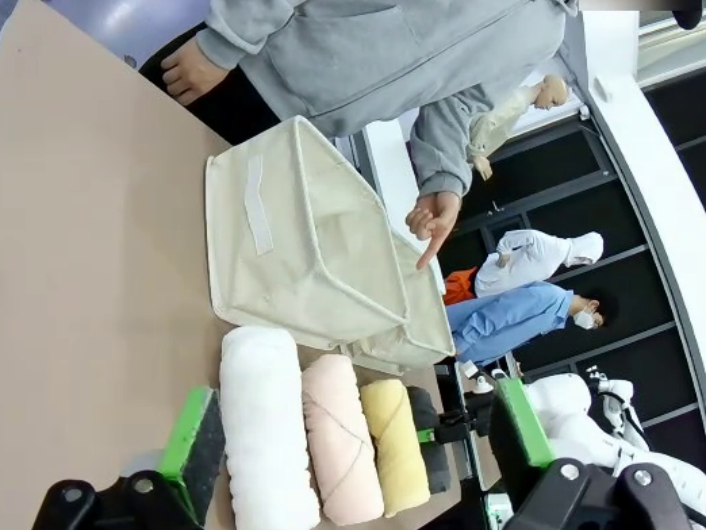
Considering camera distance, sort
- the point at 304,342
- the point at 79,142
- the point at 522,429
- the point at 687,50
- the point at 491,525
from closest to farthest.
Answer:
the point at 522,429
the point at 79,142
the point at 304,342
the point at 491,525
the point at 687,50

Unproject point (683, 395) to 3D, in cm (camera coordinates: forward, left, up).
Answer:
(355.7, -293.2, -116.5)

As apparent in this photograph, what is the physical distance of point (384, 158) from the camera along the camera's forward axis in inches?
67.87

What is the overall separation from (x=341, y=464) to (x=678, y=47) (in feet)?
16.369

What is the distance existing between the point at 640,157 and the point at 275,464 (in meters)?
4.544

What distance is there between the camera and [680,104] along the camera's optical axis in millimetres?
3797

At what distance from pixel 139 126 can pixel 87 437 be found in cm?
33.5

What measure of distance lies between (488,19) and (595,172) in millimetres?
4210

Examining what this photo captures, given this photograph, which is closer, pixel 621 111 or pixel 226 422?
pixel 226 422

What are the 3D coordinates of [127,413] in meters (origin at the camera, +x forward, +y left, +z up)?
(0.361, 0.184, -0.122)

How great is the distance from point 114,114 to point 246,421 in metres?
0.339

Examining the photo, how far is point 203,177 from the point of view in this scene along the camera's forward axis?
0.580 meters

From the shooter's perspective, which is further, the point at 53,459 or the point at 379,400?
the point at 379,400

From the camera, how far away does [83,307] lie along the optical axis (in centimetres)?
35.5

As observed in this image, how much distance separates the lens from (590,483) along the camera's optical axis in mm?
91

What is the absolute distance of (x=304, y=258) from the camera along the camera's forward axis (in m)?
0.488

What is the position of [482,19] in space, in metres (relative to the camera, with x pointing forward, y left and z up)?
(0.621, -0.184, 0.348)

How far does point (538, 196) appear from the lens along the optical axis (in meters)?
4.471

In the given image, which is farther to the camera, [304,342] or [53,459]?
[304,342]

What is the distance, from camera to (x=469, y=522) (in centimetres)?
184.1

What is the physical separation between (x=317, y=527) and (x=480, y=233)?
4401 mm

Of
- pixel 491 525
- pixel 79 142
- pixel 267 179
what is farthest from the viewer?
pixel 491 525

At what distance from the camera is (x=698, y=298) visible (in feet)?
11.351
